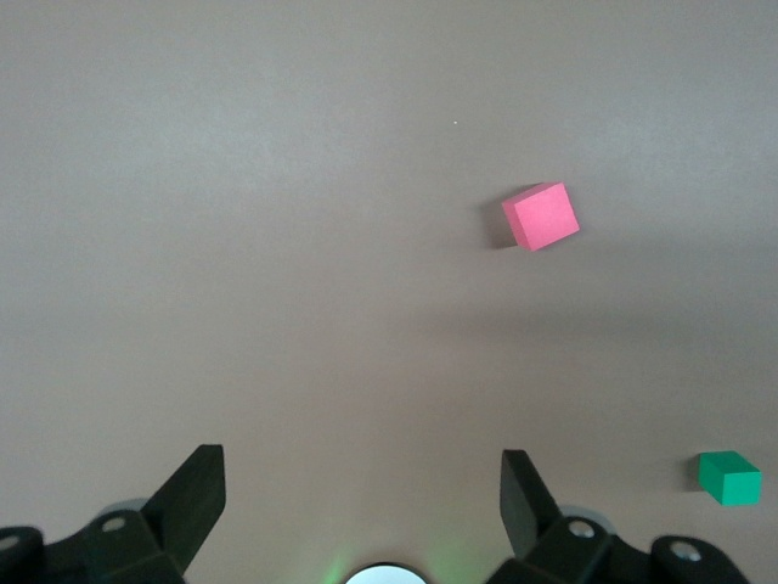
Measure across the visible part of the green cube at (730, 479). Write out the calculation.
Actual span ~ 7.2 cm
Endpoints: (730, 451), (730, 505)
Span in pixels = 505 - 451 = 54 px
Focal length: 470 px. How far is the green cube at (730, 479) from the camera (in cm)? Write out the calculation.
Distance from the camera = focal length * actual span / span in pixels = 470 * 7.2 / 54 = 62.7 cm
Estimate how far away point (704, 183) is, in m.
0.581
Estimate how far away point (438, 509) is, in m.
0.690
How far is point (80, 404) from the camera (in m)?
0.651
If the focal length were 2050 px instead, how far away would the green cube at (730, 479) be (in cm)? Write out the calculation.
Distance from the camera = focal length * actual span / span in pixels = 2050 * 7.2 / 54 = 273.3 cm
